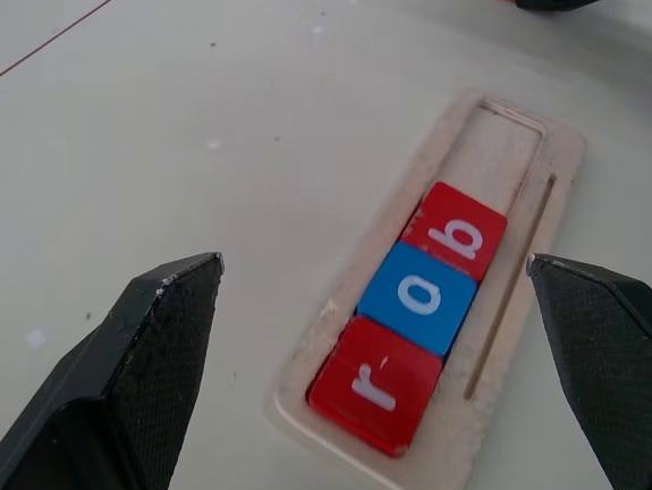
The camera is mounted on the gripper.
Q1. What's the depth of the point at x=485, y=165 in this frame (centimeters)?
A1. roughly 18.8 centimeters

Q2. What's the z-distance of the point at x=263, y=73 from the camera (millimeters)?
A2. roughly 204 millimeters

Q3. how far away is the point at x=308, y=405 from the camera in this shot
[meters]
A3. roughly 0.130 meters

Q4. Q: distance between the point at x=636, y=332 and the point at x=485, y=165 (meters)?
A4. roughly 0.134 meters

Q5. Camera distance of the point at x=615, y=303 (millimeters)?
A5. roughly 70 millimeters

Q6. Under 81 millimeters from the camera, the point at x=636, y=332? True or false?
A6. true

